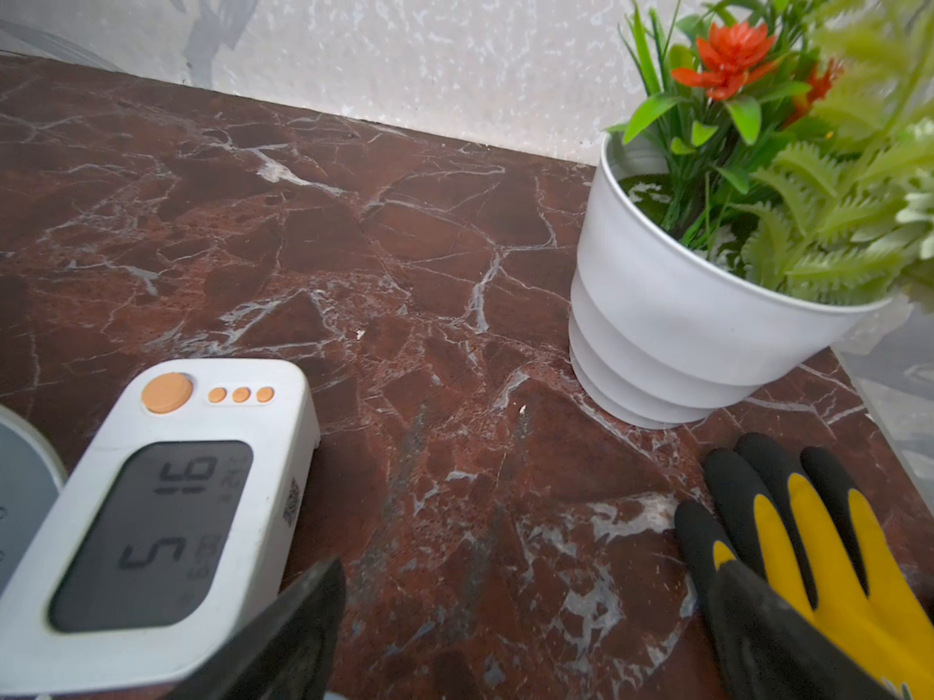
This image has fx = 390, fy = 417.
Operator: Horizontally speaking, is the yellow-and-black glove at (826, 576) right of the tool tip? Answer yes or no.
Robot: Yes.
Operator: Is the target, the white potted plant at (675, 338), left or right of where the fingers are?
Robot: Right.
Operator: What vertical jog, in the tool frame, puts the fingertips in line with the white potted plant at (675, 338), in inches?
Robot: Up by 0.9 in.
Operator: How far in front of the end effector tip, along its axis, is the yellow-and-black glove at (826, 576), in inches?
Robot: 2.0 in.
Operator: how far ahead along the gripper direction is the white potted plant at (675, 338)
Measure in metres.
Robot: 0.079 m.
